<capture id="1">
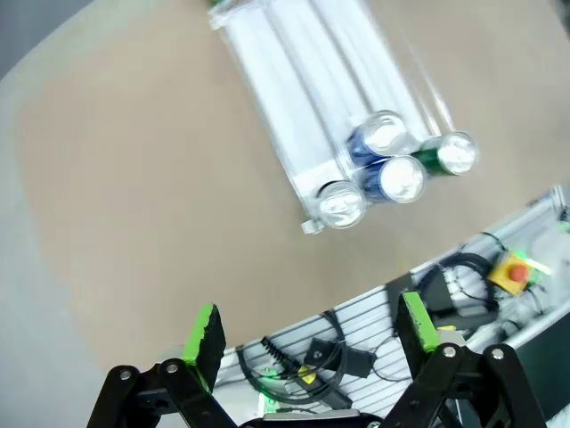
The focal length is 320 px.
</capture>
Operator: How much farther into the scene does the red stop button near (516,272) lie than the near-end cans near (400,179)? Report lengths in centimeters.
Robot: 19.6 cm.
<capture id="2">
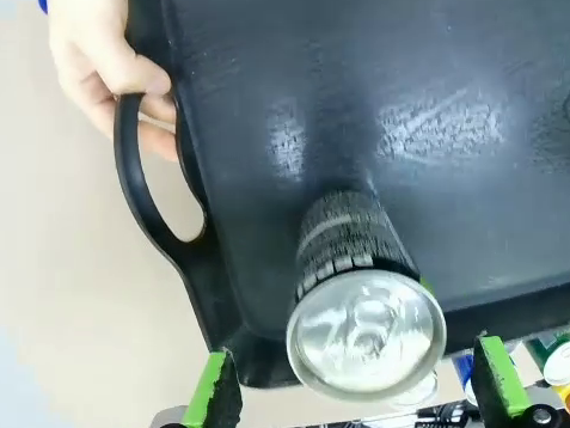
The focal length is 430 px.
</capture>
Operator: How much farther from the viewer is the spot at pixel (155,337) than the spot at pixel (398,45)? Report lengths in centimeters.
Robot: 28.2 cm.
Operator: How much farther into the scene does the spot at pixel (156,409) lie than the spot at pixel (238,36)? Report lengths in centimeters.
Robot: 32.0 cm.
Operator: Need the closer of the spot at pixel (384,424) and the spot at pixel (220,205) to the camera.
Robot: The spot at pixel (220,205).
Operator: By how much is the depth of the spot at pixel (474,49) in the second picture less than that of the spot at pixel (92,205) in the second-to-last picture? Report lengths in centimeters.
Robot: 27.3 cm.
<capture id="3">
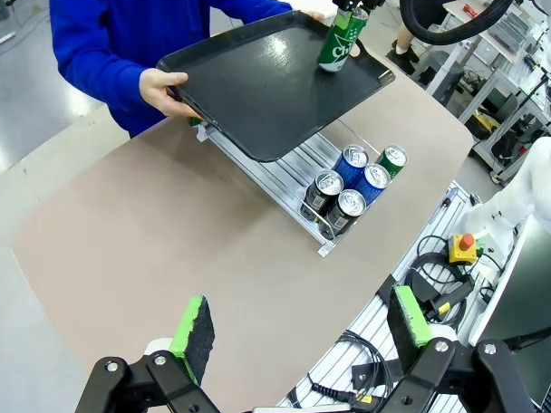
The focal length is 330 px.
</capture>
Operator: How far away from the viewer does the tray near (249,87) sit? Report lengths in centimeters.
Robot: 55.0 cm.
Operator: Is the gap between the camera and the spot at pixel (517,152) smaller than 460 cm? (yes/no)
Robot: Yes.
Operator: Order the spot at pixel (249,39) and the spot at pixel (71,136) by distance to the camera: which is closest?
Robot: The spot at pixel (249,39).
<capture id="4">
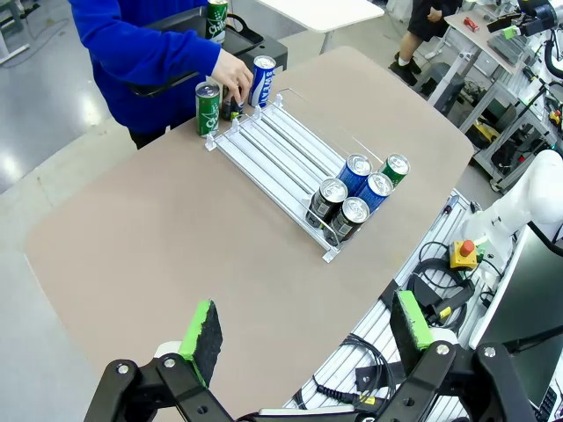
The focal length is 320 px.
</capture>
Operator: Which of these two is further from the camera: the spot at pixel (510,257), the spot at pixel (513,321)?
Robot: The spot at pixel (510,257).
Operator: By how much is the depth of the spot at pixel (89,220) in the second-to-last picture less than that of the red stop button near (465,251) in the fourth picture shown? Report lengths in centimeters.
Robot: 21.5 cm.
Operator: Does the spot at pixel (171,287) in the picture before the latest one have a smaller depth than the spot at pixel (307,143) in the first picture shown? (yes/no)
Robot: No.
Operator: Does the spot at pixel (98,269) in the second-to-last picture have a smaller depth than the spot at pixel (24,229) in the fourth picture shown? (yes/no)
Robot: Yes.
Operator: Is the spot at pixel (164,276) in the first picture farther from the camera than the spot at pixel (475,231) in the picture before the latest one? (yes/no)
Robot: No.
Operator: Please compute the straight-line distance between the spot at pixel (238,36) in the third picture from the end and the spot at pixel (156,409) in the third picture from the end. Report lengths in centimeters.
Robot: 51.3 cm.
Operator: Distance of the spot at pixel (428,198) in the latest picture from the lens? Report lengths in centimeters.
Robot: 77.3 cm.
